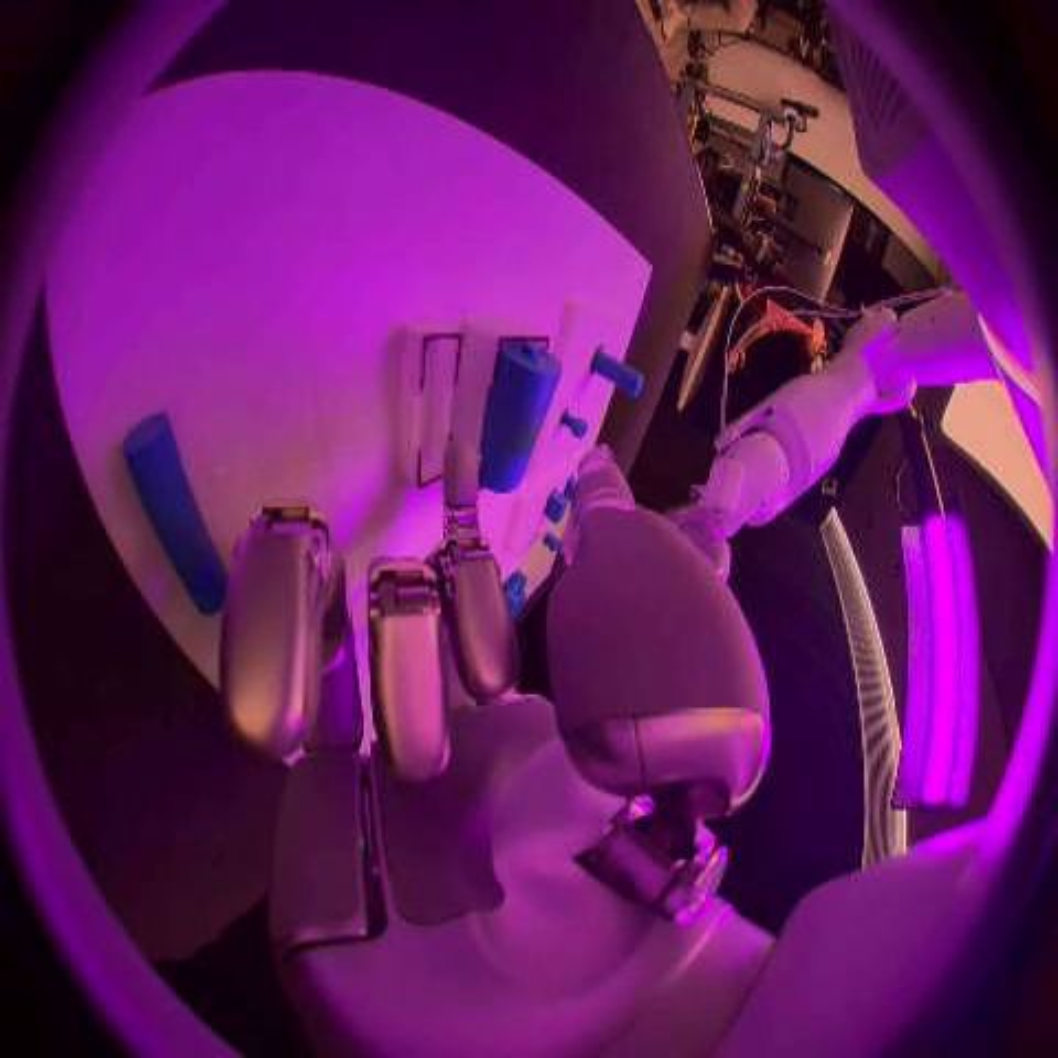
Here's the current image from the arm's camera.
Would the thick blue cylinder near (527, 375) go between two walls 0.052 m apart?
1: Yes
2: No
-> 1: Yes
